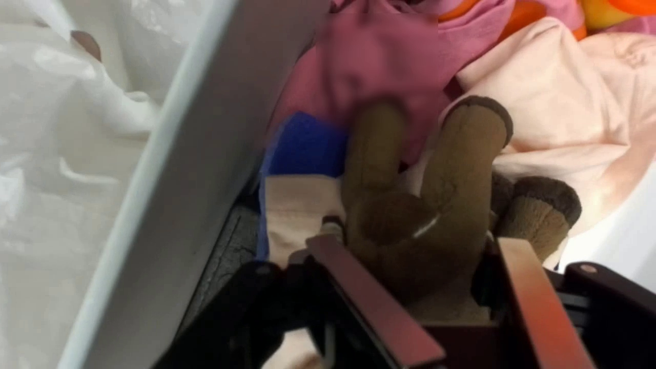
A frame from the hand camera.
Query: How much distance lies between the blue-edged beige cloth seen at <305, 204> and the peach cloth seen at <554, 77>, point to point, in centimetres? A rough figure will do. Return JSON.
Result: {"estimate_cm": 14}
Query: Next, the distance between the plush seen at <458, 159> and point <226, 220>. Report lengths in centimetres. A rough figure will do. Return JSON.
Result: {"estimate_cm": 15}
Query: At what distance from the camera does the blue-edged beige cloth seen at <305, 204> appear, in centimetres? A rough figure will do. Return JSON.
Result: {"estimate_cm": 18}
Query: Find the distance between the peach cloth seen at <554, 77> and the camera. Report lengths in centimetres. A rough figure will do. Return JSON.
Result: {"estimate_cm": 19}
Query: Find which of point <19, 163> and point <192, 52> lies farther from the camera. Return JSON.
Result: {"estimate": "point <19, 163>"}
